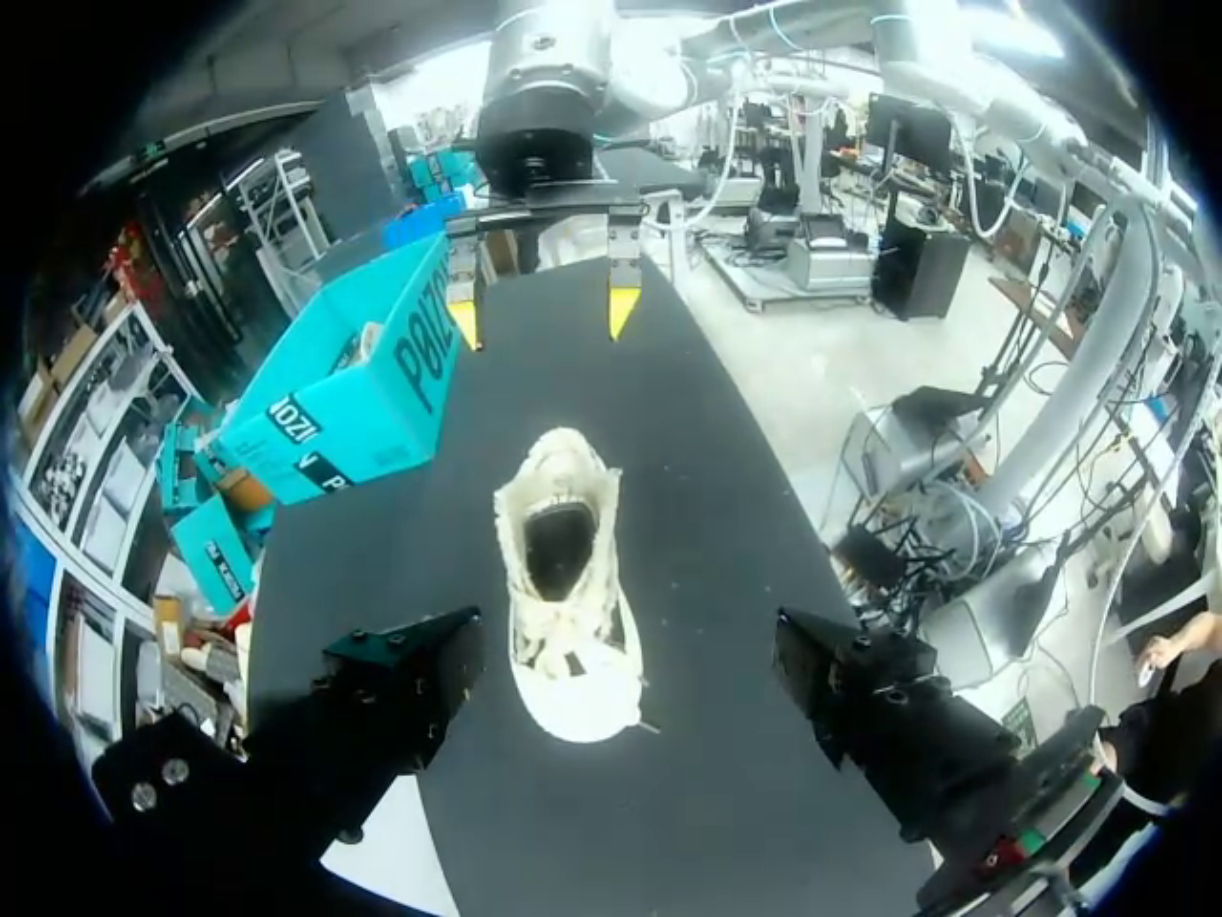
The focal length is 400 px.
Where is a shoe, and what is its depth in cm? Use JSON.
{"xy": [562, 602], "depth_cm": 23.8}
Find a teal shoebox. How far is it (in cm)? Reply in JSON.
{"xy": [356, 383], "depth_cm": 32.2}
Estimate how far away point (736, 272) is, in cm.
183.6
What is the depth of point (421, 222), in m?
1.128
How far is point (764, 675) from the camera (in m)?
0.270
